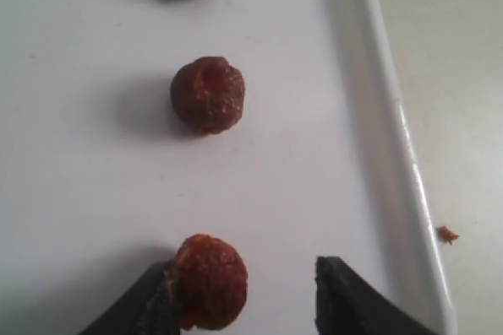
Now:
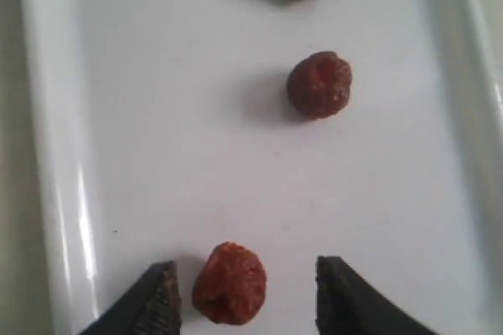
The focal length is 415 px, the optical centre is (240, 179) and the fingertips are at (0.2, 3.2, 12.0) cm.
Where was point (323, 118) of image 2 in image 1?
[216, 134]
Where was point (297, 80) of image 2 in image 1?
[181, 88]
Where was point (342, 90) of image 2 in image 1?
[233, 102]
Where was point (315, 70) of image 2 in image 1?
[201, 77]
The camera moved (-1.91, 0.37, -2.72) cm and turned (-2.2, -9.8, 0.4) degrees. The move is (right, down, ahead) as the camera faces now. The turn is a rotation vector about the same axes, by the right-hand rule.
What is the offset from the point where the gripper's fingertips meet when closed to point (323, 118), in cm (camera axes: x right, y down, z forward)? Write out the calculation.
Match in image 1: (216, 134)
Lens distortion: small
Without the rotation = (216, 134) rotated by (2.2, 9.8, -0.4) degrees = (287, 117)
Disparity in x = 287 − 323 = -36 px
Pixels from centre = 287 − 240 = 47 px
Depth = (focal length × move right − pixels from centre × move ahead) ÷ disparity = (415 × (-1.91) − 47 × (-2.72)) ÷ (-36) = (-792.65 − (-127.84)) ÷ (-36) = -664.81 ÷ (-36) = 18.5 cm
Right of the camera = (x − centre x) × depth ÷ focal length = (323 − 240) × 18.5 ÷ 415 = 3.7 cm
Down from the camera = (y − centre y) × depth ÷ focal length = (118 − 179) × 18.5 ÷ 415 = -2.7 cm
From the fingertips = (right, down, depth) − fingertips = (3.7, -2.7, 18.5) − (0.2, 3.2, 12.0) = (3.5, -5.9, 6.5) cm
Would closing now pinch that exact spot? no
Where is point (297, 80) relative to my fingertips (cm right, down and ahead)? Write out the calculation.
Match in image 1: (181, 88)
Lens distortion: small
Without the rotation = (181, 88) rotated by (2.2, 9.8, -0.4) degrees = (251, 72)
Disparity in x = 251 − 297 = -46 px
Pixels from centre = 251 − 240 = 11 px
Depth = (focal length × move right − pixels from centre × move ahead) ÷ disparity = (415 × (-1.91) − 11 × (-2.72)) ÷ (-46) = (-792.65 − (-29.92)) ÷ (-46) = -762.73 ÷ (-46) = 16.6 cm
Right of the camera = (x − centre x) × depth ÷ focal length = (297 − 240) × 16.6 ÷ 415 = 2.3 cm
Down from the camera = (y − centre y) × depth ÷ focal length = (80 − 179) × 16.6 ÷ 415 = -4.0 cm
From the fingertips = (right, down, depth) − fingertips = (2.3, -4.0, 16.6) − (0.2, 3.2, 12.0) = (2.1, -7.2, 4.6) cm
Would closing now pinch that exact spot? no
